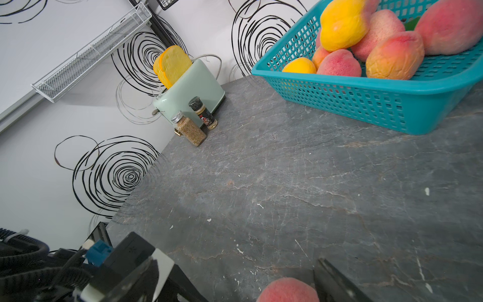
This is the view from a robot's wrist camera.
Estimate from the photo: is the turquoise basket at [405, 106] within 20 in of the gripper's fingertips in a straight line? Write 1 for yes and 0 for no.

1

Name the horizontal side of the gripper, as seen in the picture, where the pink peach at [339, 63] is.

right

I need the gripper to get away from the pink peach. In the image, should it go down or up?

down

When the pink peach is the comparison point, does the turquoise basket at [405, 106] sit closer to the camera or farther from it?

closer

